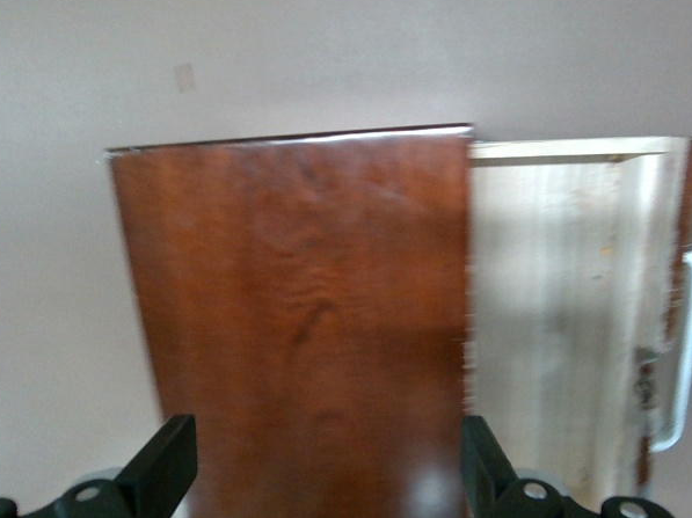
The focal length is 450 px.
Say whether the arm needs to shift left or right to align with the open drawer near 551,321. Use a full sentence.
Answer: To reach the open drawer near 551,321, the hand has to go right.
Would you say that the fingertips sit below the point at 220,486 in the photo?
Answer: No.
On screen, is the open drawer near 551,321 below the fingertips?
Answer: No.
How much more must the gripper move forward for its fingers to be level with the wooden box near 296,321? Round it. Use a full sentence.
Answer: Counting only the direction the gripper points, the wooden box near 296,321 is ahead of the jaw tips by 16 cm.
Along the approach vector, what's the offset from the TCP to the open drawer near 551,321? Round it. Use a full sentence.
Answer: To be level with the open drawer near 551,321, the gripper must still advance 20 cm.
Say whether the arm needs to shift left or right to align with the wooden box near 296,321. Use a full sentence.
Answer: With respect to the fingers, the wooden box near 296,321 is located on the left.
